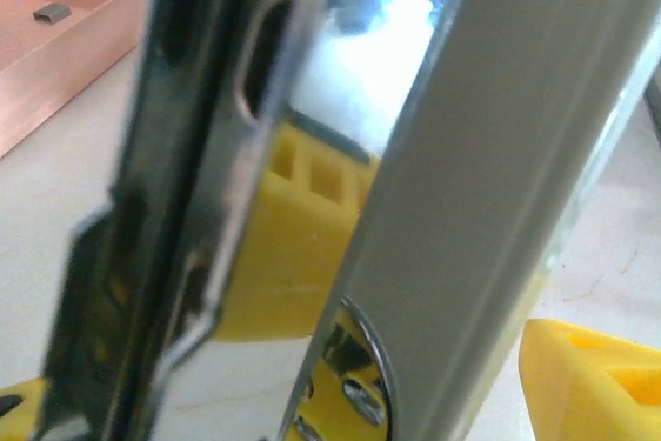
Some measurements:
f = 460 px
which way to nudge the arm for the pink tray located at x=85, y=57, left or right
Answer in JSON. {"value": "left"}
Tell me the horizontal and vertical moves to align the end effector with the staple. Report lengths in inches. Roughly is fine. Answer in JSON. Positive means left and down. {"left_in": 9, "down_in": -1}
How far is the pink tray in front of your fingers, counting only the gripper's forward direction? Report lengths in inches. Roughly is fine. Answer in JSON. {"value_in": 8}
